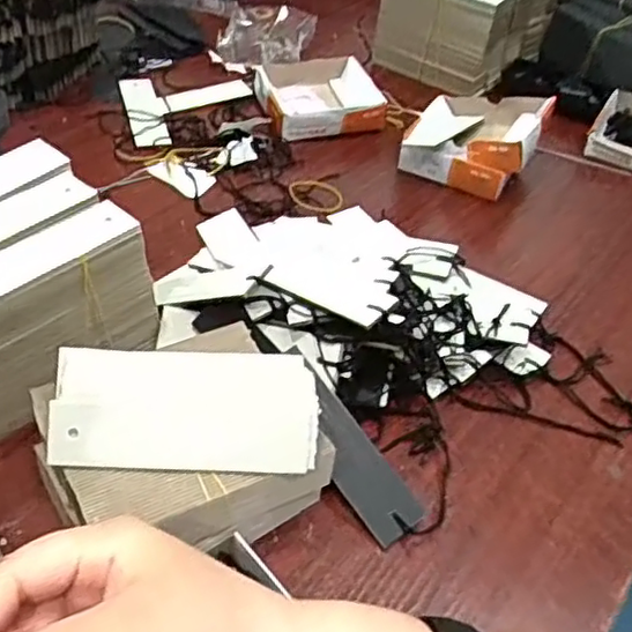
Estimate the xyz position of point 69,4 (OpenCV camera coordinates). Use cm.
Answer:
(-23.9, -30.3, 72.2)

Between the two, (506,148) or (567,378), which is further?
(506,148)

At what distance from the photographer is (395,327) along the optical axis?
0.48 meters

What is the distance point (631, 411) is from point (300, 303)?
245mm

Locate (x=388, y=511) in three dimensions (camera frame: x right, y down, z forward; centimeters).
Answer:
(4.2, 11.2, 43.0)

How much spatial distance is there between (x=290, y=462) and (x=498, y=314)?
229 mm

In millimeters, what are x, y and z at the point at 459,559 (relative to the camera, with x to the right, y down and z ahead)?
(82, 139, 428)

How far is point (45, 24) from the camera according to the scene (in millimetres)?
708

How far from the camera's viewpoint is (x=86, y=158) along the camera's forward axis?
0.70 metres

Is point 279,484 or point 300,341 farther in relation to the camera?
point 300,341

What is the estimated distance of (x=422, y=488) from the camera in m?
0.46

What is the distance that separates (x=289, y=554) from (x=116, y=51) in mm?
634

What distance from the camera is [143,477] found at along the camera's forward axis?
1.199 ft

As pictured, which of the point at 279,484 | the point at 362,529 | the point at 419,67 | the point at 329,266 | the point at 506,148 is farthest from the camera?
the point at 419,67

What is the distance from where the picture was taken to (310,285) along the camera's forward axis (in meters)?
0.49

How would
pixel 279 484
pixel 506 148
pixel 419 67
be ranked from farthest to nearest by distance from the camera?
pixel 419 67 → pixel 506 148 → pixel 279 484

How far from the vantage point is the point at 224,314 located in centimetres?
47.8

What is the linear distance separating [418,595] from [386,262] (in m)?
0.24

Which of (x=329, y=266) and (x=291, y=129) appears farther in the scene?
(x=291, y=129)

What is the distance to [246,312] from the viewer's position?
47.7cm

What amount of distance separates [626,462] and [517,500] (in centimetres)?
8.3

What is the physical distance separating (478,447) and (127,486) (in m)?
0.23

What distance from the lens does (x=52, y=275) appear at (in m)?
0.41
